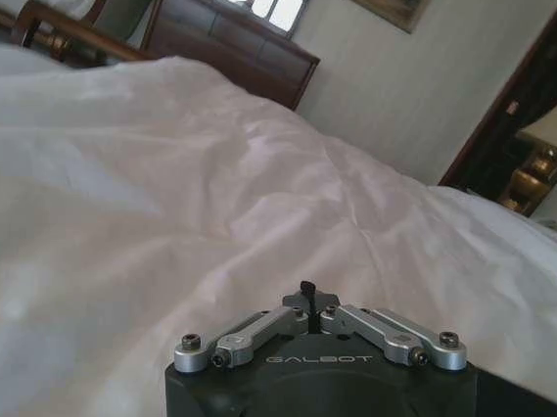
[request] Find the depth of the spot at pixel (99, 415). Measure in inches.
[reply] 6.5 inches
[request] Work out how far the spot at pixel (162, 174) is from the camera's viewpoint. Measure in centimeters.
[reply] 41.3 centimeters
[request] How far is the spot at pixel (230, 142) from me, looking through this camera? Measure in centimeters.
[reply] 65.0 centimeters
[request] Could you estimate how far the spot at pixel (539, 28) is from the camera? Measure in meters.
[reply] 3.130 meters
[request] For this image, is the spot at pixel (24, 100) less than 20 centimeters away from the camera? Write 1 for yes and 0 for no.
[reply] 0
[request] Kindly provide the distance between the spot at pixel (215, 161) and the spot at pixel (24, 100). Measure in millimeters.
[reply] 227 millimeters
